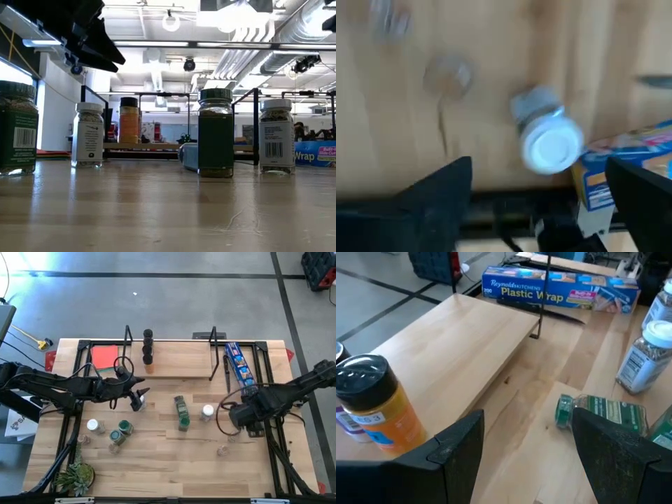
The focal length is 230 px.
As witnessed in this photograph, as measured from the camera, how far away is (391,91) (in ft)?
0.835

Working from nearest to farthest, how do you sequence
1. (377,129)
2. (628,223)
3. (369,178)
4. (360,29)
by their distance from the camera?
(628,223), (360,29), (377,129), (369,178)

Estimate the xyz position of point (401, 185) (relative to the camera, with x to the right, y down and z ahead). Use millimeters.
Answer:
(-131, 77, 299)

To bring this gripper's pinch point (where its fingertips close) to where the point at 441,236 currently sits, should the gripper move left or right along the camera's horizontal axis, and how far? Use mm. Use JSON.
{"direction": "left", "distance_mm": 39}

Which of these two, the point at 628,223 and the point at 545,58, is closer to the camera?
the point at 628,223

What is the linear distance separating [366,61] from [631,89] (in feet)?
0.975

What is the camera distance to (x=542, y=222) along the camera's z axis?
0.259 m

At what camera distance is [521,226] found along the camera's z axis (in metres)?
0.312

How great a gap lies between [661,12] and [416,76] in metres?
0.275

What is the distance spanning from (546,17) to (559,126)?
0.436 feet

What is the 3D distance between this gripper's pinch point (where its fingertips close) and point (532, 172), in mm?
201

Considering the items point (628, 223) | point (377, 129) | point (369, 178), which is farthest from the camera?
point (369, 178)

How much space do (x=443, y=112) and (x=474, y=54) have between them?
7.6 centimetres

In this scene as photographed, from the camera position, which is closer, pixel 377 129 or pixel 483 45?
pixel 483 45

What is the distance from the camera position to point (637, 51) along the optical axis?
25.0cm

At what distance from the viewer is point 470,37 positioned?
0.780 ft

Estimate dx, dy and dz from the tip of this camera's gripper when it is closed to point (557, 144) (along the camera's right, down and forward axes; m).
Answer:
(0.022, -0.005, 0.059)

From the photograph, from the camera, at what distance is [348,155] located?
280 millimetres

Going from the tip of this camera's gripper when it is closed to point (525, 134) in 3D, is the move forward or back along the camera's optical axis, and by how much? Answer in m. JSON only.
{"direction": "forward", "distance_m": 0.062}

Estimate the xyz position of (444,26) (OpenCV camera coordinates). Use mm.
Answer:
(-59, -100, 233)

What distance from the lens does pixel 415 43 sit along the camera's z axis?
0.238m

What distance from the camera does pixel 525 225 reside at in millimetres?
310

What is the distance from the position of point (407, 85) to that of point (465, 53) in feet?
0.240

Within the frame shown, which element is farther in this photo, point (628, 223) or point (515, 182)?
point (515, 182)

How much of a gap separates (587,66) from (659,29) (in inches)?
3.48

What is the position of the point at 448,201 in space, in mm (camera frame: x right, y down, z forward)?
(-19, 27, 81)

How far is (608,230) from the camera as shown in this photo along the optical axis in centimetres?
31.5
